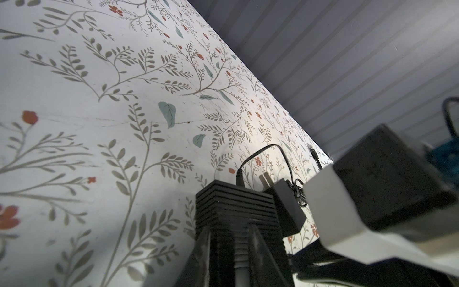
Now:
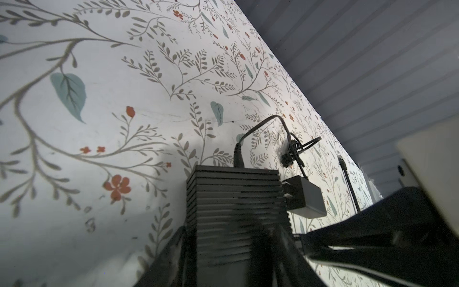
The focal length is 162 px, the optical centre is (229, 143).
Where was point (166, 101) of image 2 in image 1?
[92, 102]
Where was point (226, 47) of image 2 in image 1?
[180, 47]
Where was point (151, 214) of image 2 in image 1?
[56, 251]
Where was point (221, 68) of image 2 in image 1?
[173, 67]
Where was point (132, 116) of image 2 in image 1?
[32, 123]
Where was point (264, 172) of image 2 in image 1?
moved
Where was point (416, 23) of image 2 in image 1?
[358, 20]
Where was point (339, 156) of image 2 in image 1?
[310, 148]
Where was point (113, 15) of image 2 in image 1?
[12, 3]
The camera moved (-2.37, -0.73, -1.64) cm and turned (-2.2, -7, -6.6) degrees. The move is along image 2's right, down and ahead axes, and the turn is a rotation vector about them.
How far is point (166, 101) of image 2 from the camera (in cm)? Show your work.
Same point in image 1: (92, 102)
Lens distortion: small
Without the rotation = (92, 102) rotated by (2.2, 7, 6.6) degrees = (127, 86)
Parallax in x = 127 - 166 = -39 px
Pixels from centre = 127 - 229 = -102 px
Depth = (focal length * move right - pixels from centre * move ahead) / parallax = (162 * (-2.37) - (-102) * (-1.64)) / (-39) = (-383.94 - 167.28) / (-39) = -551.22 / (-39) = 14.1 cm
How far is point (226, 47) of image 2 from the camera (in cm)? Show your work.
Same point in image 1: (180, 47)
Lens distortion: small, but non-square pixels can throw off triangulation
Depth ≈ 27.3 cm
